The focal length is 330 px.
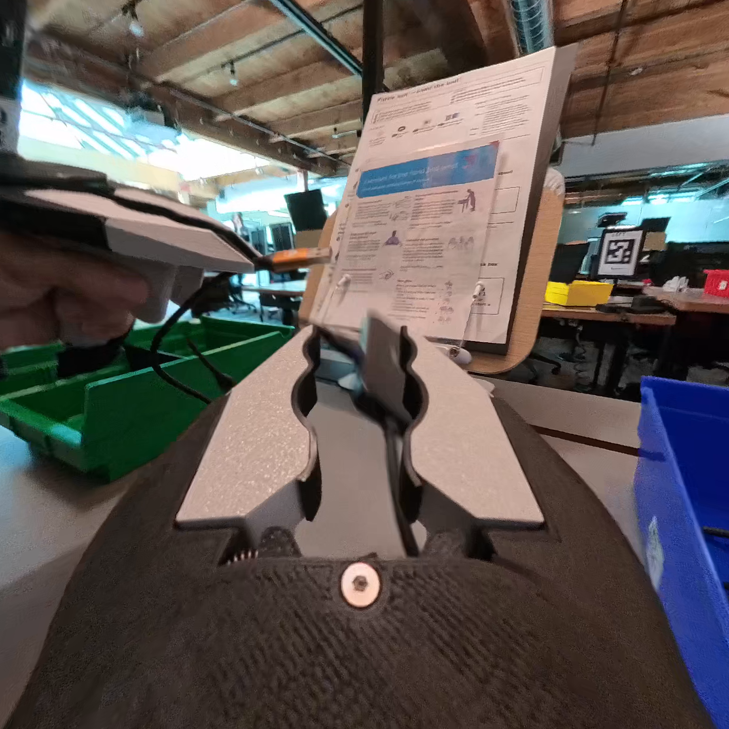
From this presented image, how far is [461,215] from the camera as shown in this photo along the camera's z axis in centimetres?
42.2

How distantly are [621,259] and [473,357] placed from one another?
2374 millimetres

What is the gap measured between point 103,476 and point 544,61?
732 mm

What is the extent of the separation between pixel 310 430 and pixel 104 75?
6471 mm

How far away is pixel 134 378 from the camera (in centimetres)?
29.6

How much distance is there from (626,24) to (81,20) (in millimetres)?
6014

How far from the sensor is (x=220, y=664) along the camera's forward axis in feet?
0.14

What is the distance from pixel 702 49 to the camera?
351.5cm

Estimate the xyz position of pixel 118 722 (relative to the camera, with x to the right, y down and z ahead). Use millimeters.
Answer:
(-28, 41, 39)

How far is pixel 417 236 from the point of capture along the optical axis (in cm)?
44.7

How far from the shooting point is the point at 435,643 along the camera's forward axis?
45 millimetres

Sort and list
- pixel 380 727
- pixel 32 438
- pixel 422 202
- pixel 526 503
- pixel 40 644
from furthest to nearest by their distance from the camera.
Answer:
1. pixel 422 202
2. pixel 32 438
3. pixel 40 644
4. pixel 526 503
5. pixel 380 727

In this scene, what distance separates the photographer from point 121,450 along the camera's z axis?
311 mm

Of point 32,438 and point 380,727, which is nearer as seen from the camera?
point 380,727

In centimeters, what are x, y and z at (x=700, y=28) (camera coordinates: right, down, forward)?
(358.4, -358.4, 341.0)

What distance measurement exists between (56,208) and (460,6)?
3792 mm

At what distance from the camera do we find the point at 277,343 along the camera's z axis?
1.564 feet

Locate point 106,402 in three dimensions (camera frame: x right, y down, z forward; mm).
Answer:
(-223, 32, 281)

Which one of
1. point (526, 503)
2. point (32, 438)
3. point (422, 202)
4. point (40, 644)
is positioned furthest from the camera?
point (422, 202)

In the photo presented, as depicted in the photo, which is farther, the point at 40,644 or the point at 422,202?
the point at 422,202

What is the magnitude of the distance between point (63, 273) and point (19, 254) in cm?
1.9

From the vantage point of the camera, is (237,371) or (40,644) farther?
(237,371)

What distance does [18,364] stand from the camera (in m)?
0.38
